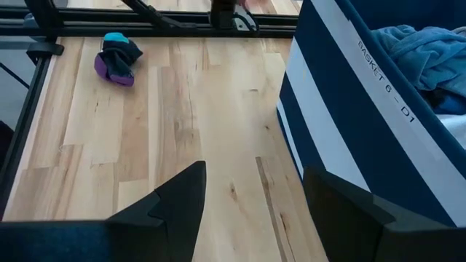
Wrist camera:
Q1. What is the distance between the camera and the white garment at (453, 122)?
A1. 23.5 cm

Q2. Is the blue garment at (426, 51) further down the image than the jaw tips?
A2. No

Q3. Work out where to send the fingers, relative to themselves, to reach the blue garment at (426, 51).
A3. Right: 19.5 cm, up: 4.9 cm, forward: 16.8 cm

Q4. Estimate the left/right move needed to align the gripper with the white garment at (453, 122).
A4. Right: 21.1 cm

